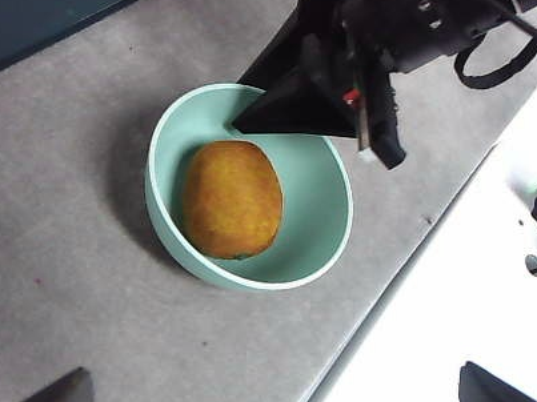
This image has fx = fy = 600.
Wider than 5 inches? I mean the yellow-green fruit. No
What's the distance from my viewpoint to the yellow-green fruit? The distance from the camera to the yellow-green fruit is 12.8 inches.
